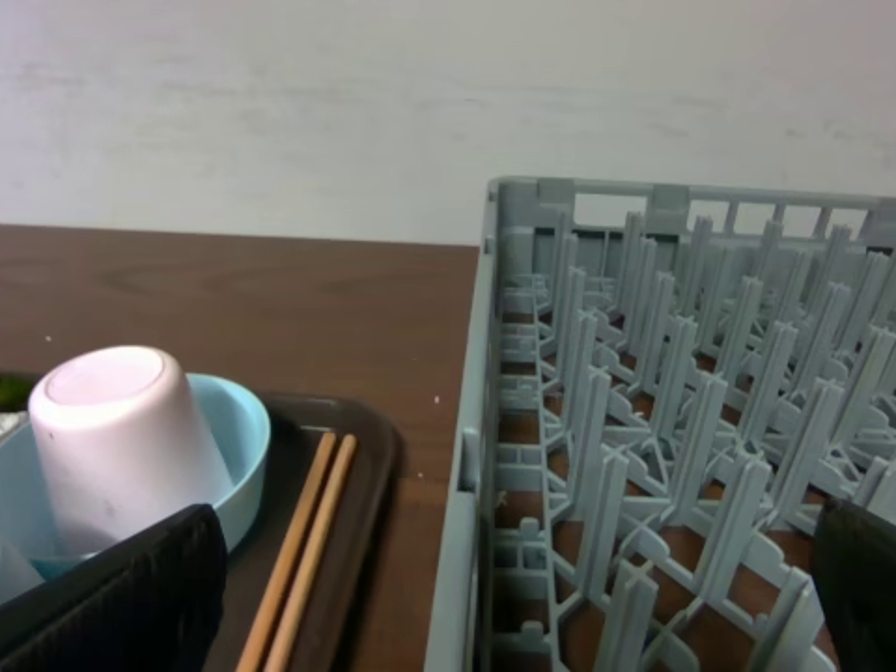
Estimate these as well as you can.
Would the gripper have to move left to line up with the bowl at x=6, y=495?
=> yes
To avoid the black tray at x=305, y=417, does the gripper go right or left?
=> right
